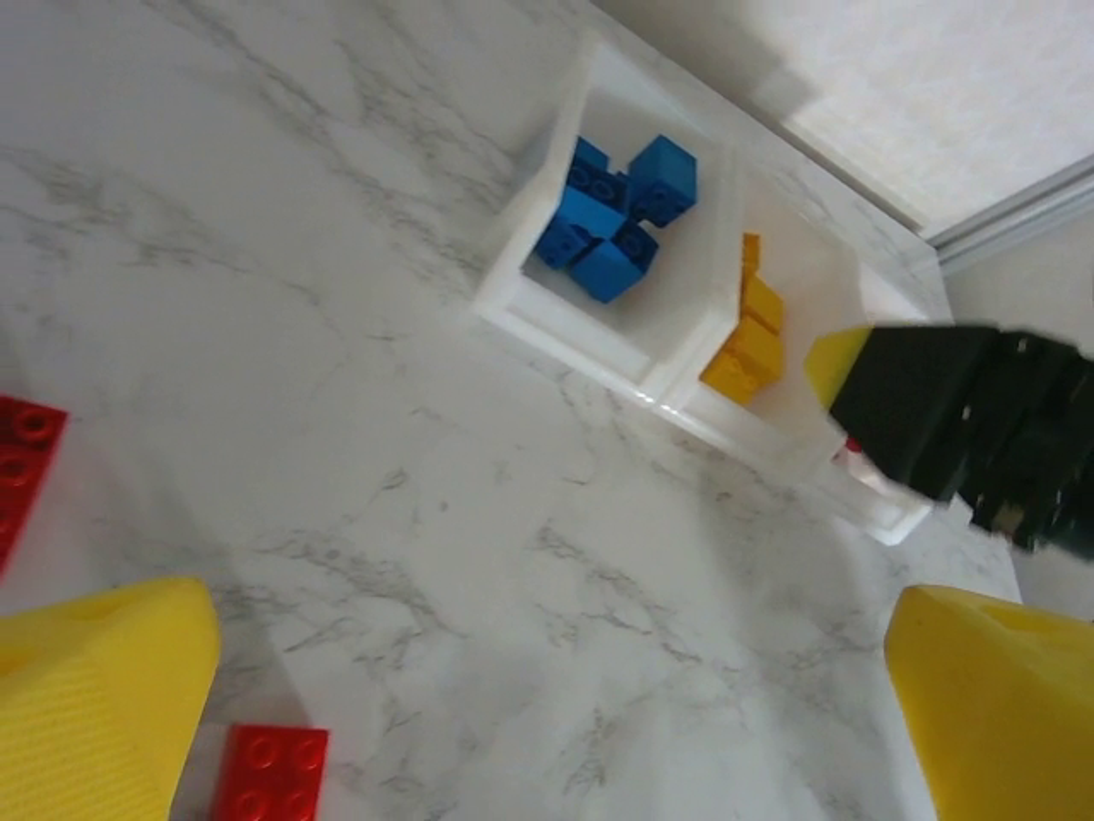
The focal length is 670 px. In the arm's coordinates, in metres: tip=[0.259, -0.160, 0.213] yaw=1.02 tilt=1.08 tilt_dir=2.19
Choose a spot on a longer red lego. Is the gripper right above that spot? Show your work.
Longer red lego: pixel (270, 768)
Spot straight below the gripper: (228, 667)
Gap right in the image ≈ 0.015 m
Gap up in the image ≈ -0.032 m
Image right, in the arm's axes = (cos(yaw), sin(yaw)) = (cos(1.02), sin(1.02)) = (0.523, 0.852)
Image up, in the arm's axes = (-sin(yaw), cos(yaw)) = (-0.852, 0.523)
Move = gap right × image right + gap up × image up = 0.015 × (0.523, 0.852) + (-0.032) × (-0.852, 0.523) = (0.035, -0.004) m
New position = tip + move = (0.259, -0.160) + (0.035, -0.004) = (0.294, -0.164) m
Distance to move = √(0.035² + (-0.004)²) = 0.035 m
Lined up (within 0.02 m)? 0.035 ≥ 0.02, so no
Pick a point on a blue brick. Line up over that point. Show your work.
Blue brick: pixel (662, 171)
Spot straight below the gripper: (228, 667)
Gap right in the image ≈ 0.171 m
Gap up in the image ≈ 0.280 m
Image right, in the arm's axes = (cos(yaw), sin(yaw)) = (cos(1.02), sin(1.02)) = (0.523, 0.852)
Image up, in the arm's axes = (-sin(yaw), cos(yaw)) = (-0.852, 0.523)
Move = gap right × image right + gap up × image up = 0.171 × (0.523, 0.852) + 0.280 × (-0.852, 0.523) = (-0.149, 0.292) m
New position = tip + move = (0.259, -0.160) + (-0.149, 0.292) = (0.110, 0.132) m
Distance to move = √((-0.149)² + 0.292²) = 0.328 m
Already lined up (within 0.02 m)? 0.328 ≥ 0.02, so no
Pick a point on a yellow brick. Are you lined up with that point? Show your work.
Yellow brick: pixel (761, 303)
Spot straight below the gripper: (228, 667)
Gap right in the image ≈ 0.293 m
Gap up in the image ≈ 0.251 m
Image right, in the arm's axes = (cos(yaw), sin(yaw)) = (cos(1.02), sin(1.02)) = (0.523, 0.852)
Image up, in the arm's axes = (-sin(yaw), cos(yaw)) = (-0.852, 0.523)
Move = gap right × image right + gap up × image up = 0.293 × (0.523, 0.852) + 0.251 × (-0.852, 0.523) = (-0.061, 0.381) m
New position = tip + move = (0.259, -0.160) + (-0.061, 0.381) = (0.198, 0.221) m
Distance to move = √((-0.061)² + 0.381²) = 0.386 m
Lined up (within 0.02 m)? 0.386 ≥ 0.02, so no
